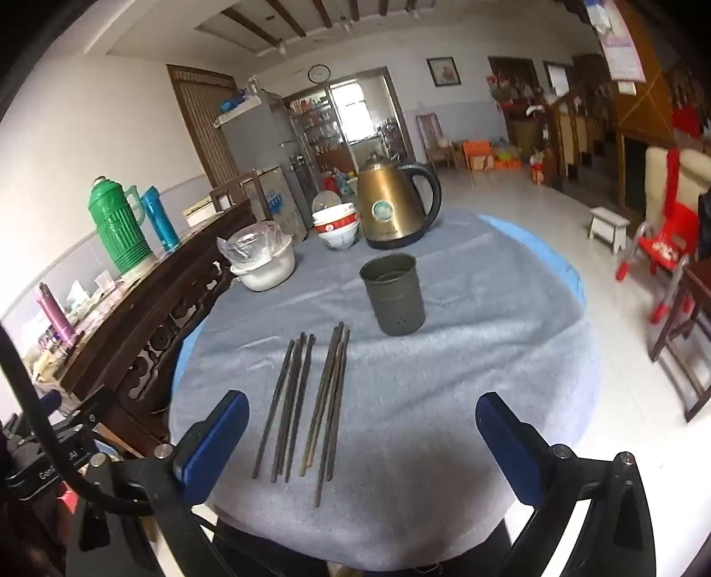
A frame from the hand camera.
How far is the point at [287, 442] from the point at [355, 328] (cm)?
About 22.3 cm, straight-line.
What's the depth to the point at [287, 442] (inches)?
11.8 in or so.
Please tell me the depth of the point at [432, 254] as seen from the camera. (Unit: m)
0.631 m, roughly.
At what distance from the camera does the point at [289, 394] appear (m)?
The point at [289, 394] sits about 0.366 m away.
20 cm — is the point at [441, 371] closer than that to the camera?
no
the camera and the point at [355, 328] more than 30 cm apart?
yes
